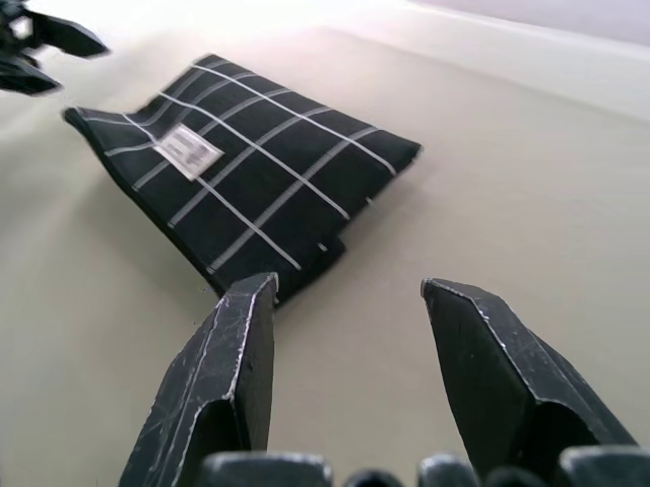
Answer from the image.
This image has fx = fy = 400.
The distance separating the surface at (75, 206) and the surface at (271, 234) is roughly 176 millimetres.
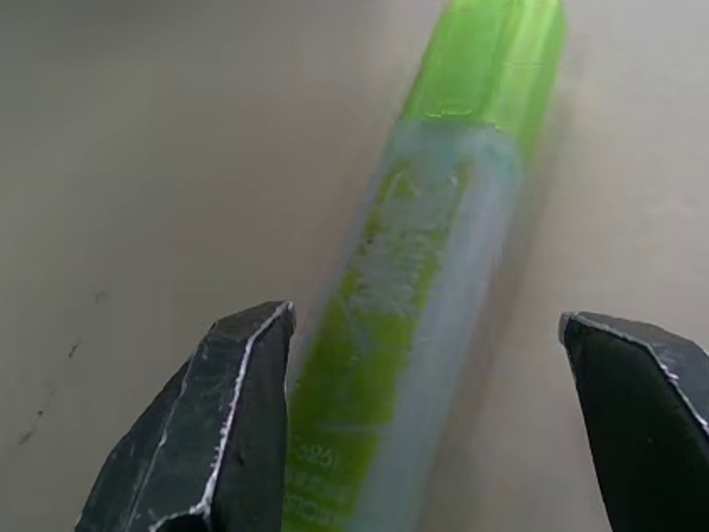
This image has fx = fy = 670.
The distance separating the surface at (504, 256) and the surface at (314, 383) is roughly 40 millimetres.
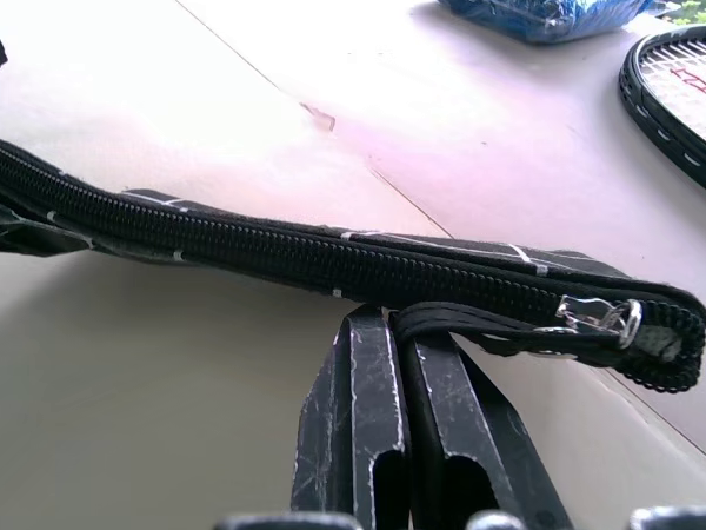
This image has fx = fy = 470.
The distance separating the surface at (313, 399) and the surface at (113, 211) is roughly 80 millimetres.
